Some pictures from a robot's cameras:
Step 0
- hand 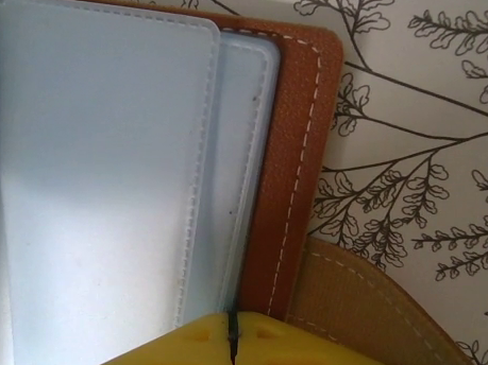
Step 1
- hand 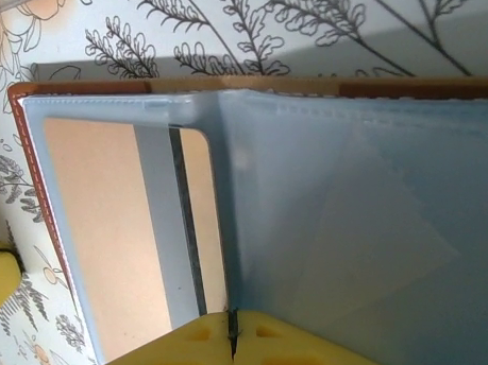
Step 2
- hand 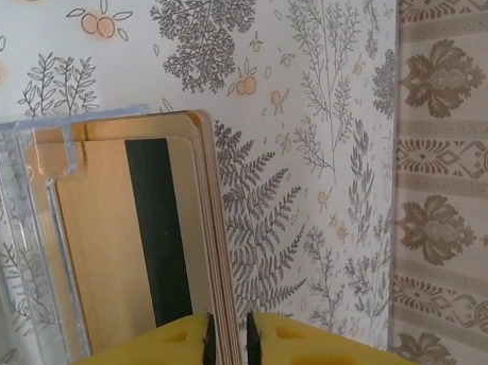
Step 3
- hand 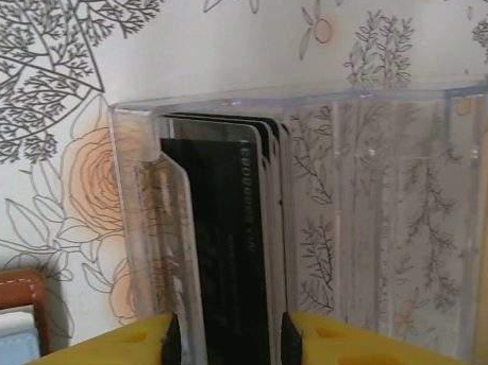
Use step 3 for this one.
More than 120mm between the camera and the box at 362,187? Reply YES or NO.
YES
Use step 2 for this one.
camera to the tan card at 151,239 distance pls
105mm
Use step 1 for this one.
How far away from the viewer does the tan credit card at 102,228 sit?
113mm
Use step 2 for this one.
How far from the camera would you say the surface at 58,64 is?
184mm
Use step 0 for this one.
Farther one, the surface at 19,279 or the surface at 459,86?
The surface at 19,279
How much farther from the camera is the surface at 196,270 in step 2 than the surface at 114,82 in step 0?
21mm
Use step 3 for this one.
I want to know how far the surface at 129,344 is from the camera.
77mm
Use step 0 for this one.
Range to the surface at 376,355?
84mm
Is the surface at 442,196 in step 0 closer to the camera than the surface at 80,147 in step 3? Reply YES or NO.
YES
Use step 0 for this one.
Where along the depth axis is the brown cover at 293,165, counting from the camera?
79mm
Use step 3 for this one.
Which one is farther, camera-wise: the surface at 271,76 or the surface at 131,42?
The surface at 271,76
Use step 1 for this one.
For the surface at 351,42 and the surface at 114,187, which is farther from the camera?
The surface at 114,187
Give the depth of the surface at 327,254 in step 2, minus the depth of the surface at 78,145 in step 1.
229mm
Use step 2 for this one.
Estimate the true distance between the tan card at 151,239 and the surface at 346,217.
263mm
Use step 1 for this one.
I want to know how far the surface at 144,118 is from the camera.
89mm
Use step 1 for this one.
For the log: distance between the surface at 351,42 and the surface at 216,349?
57mm
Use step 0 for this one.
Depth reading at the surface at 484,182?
77mm
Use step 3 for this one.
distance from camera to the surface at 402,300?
207mm
